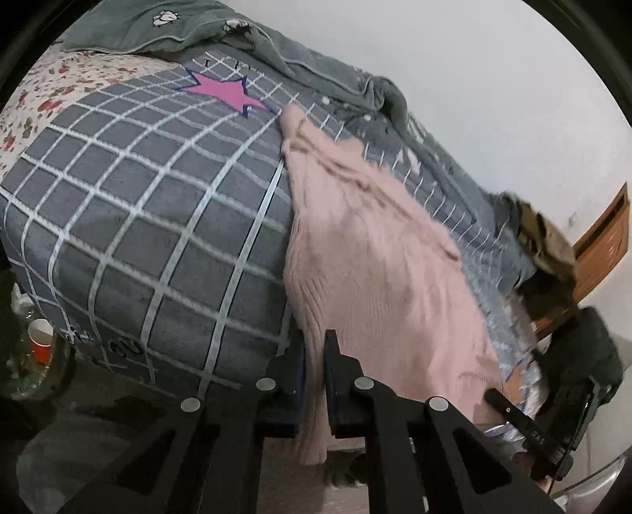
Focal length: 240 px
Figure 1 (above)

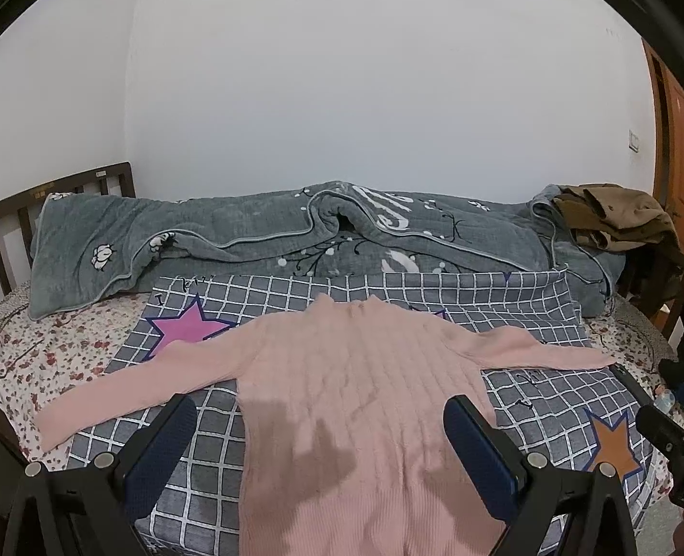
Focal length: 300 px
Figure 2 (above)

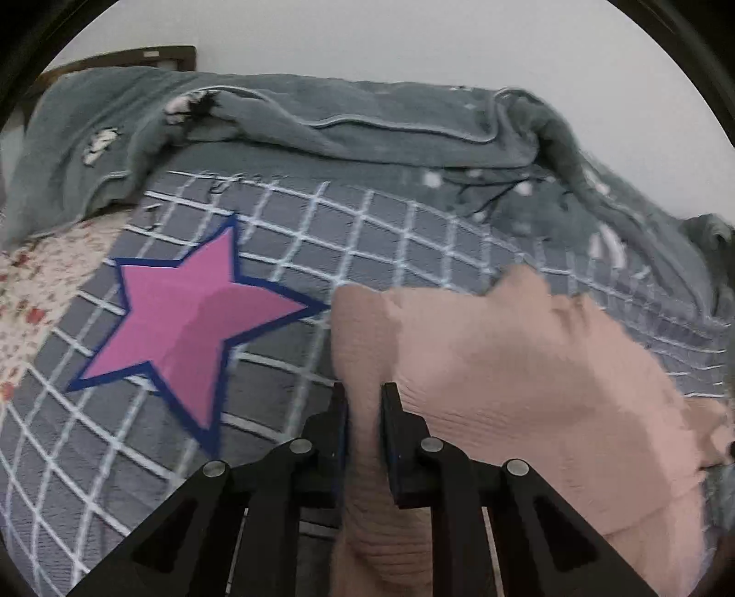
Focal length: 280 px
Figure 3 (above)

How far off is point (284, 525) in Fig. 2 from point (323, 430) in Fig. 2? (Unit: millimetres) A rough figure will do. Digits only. 125
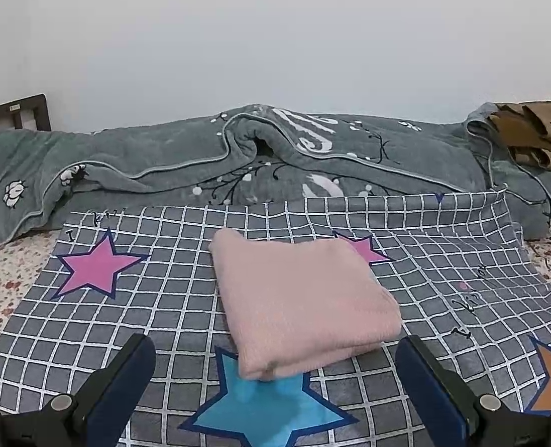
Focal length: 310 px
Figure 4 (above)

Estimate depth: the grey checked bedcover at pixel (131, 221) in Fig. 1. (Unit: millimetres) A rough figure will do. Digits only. 123
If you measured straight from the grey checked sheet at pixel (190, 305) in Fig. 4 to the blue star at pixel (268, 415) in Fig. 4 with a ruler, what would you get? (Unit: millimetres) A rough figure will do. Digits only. 203
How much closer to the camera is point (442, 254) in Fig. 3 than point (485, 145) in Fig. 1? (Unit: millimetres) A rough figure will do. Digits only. 535
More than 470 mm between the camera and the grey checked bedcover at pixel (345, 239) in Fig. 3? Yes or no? No
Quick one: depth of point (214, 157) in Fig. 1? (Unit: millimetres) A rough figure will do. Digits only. 176
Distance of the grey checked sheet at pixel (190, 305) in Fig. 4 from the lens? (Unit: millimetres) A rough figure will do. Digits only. 417
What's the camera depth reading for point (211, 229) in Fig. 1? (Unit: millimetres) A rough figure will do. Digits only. 154
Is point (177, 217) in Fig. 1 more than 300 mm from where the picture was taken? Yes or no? No
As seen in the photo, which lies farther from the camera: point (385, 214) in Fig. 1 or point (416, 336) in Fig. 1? point (385, 214) in Fig. 1
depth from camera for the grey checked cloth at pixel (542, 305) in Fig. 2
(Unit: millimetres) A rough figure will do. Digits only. 638
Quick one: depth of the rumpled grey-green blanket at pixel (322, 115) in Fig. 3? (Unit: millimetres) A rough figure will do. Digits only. 252
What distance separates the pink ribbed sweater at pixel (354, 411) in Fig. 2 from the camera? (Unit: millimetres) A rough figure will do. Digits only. 341
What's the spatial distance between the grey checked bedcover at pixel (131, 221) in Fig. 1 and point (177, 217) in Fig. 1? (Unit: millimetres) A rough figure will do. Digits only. 34
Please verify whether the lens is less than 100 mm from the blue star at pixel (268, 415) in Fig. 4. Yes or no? No
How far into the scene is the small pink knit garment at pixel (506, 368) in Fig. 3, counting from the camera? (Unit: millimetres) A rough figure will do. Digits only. 163
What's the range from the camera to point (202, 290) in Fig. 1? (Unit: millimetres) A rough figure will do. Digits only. 141
